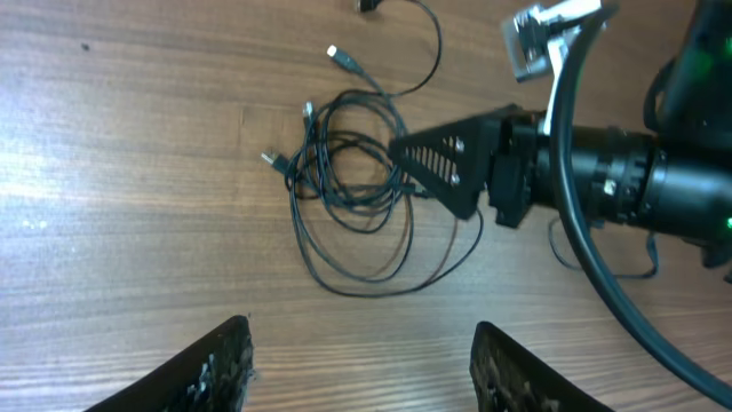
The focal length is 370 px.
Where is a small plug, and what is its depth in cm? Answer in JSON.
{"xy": [339, 56], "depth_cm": 37.5}
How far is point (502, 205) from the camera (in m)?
0.220
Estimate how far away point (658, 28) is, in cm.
57.3
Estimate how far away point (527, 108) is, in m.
0.472
